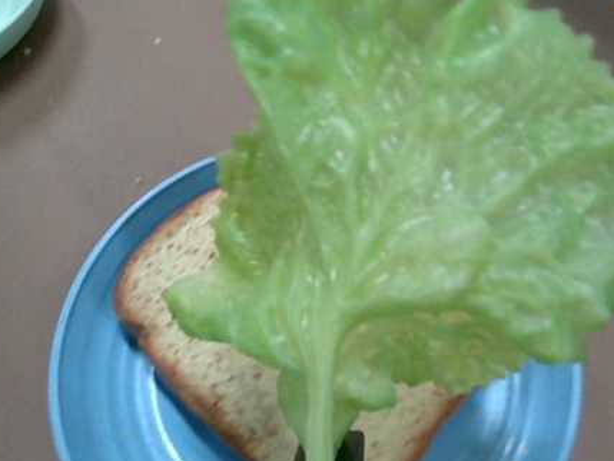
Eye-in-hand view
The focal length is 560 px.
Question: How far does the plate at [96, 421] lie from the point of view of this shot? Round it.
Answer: I'd estimate 20 cm.

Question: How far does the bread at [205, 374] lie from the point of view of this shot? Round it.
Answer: I'd estimate 20 cm.

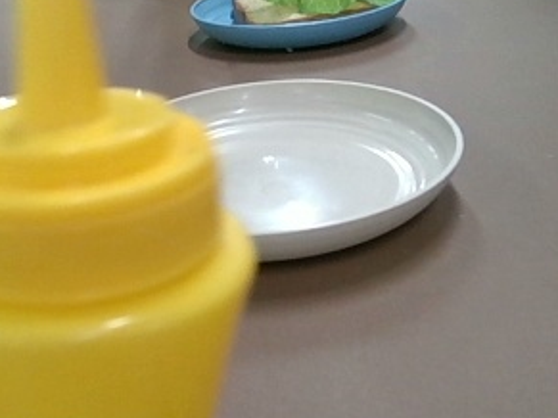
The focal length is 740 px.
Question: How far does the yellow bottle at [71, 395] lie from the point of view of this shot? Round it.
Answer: I'd estimate 7 cm.

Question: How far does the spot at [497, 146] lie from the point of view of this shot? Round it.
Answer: I'd estimate 43 cm.

